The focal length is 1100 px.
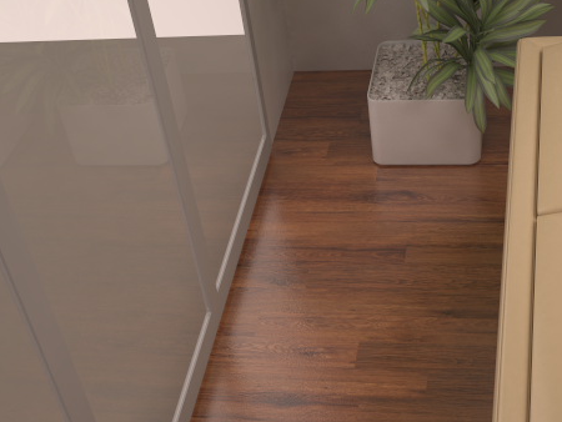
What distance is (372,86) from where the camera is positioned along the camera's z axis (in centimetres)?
440

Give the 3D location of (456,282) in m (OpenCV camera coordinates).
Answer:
(0.62, 0.25, 3.89)

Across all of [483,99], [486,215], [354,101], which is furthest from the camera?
[354,101]

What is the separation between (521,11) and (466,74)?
1.04ft

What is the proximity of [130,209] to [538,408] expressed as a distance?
1242 mm

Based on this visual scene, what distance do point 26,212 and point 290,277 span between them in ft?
5.76

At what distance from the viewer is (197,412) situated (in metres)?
3.58

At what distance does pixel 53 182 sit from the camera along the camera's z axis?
253 centimetres

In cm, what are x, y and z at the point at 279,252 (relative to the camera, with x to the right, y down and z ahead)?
(-1, 16, 414)

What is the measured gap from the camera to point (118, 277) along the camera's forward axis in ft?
9.59

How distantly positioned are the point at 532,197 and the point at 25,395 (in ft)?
4.68

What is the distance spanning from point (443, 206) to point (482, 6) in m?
0.74

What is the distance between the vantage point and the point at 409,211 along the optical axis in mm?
4230

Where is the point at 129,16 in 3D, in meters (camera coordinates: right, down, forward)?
(-0.41, -0.51, 3.02)

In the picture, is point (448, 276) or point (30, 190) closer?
point (30, 190)

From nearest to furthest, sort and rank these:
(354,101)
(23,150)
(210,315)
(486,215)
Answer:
(23,150) → (210,315) → (486,215) → (354,101)

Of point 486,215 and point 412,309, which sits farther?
point 486,215

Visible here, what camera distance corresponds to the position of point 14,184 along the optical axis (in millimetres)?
2338

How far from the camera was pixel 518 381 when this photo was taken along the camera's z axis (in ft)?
8.11

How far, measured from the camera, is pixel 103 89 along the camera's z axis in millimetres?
2831

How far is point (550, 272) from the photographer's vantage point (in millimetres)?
2693

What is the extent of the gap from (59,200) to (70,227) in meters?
0.09

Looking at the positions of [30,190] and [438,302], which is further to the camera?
[438,302]
